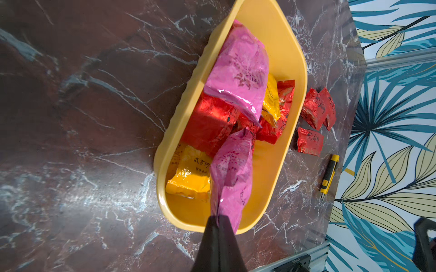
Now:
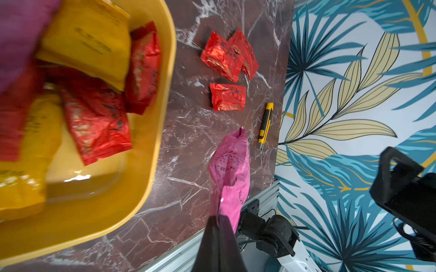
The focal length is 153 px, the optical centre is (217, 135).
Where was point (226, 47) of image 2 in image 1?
[319, 101]
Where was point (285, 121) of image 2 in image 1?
[343, 176]
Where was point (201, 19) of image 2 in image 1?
hidden
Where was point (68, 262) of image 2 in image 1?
[183, 250]
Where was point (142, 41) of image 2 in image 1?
[284, 92]
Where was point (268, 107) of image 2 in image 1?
[334, 159]
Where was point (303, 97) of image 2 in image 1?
[369, 157]
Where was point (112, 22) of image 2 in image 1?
[273, 78]
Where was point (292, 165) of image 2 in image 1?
[349, 229]
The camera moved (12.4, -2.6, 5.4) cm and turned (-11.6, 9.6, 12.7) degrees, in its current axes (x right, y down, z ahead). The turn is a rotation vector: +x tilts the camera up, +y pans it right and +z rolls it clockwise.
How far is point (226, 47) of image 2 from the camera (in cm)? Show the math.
Same point in image 1: (319, 101)
Lens distortion: small, but non-square pixels can throw off triangulation
Depth by eye ≈ 29.4 cm
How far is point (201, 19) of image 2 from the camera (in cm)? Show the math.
Same point in image 1: hidden, so can't triangulate
Depth by eye ≈ 28.2 cm
